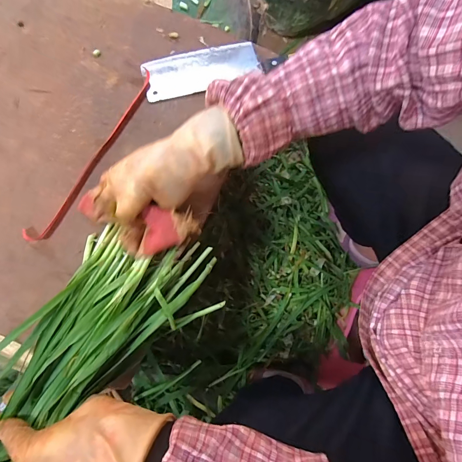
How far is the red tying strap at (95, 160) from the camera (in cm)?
43.2
